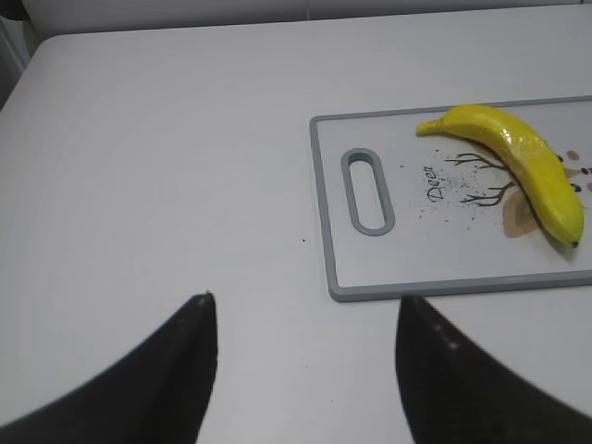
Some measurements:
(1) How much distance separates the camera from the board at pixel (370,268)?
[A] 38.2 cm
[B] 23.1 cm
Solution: [A]
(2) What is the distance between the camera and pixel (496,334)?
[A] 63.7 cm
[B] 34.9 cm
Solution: [B]
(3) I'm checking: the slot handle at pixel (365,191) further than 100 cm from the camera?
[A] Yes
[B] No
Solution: [B]
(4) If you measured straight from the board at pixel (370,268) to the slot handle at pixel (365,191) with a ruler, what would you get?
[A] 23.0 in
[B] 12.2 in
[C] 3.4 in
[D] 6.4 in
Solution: [C]
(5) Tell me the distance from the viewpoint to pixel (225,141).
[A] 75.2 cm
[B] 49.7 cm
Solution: [B]
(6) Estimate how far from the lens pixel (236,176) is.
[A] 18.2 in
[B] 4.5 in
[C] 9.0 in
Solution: [A]
